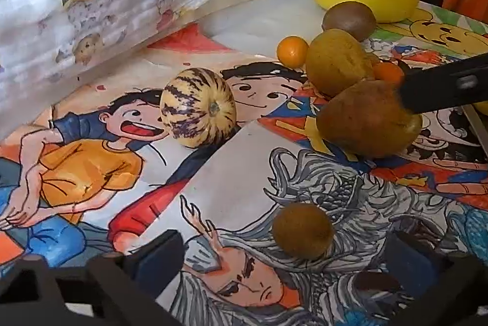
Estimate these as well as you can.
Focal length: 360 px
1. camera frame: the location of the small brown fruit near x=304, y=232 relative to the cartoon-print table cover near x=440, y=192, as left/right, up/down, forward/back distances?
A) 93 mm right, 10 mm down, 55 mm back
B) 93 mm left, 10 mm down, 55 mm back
B
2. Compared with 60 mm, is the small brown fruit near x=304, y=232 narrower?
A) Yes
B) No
A
